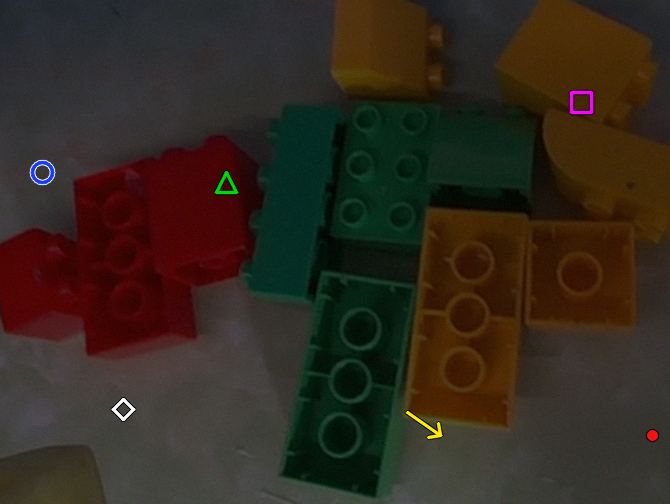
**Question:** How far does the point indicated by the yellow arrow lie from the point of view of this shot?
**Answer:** 251 mm.

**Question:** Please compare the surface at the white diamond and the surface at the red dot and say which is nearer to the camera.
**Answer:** The surface at the red dot.

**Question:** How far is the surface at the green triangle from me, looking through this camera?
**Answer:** 256 mm.

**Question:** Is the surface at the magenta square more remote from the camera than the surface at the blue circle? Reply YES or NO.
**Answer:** NO.

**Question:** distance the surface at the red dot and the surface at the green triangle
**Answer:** 155 mm.

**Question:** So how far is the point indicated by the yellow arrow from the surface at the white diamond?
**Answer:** 112 mm.

